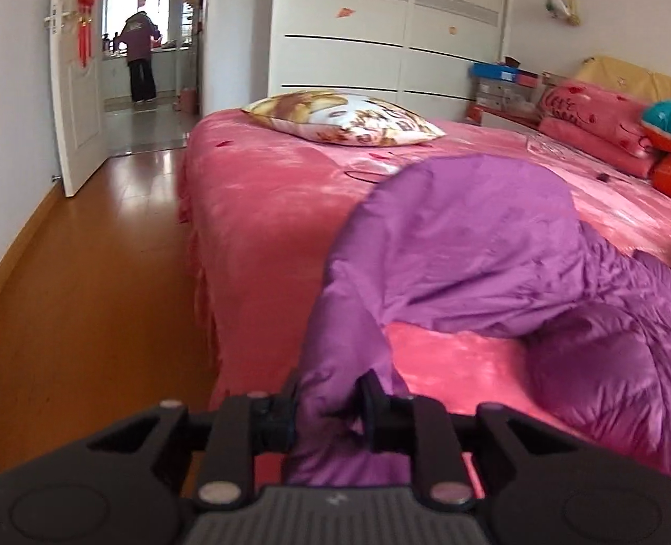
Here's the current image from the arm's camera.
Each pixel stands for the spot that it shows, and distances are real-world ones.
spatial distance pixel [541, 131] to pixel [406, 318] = 1.78 metres
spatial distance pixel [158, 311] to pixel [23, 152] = 1.04 metres
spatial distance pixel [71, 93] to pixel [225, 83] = 0.93 metres
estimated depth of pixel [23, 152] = 1.26 metres
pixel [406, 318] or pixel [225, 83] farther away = pixel [225, 83]
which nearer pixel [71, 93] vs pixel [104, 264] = pixel [104, 264]
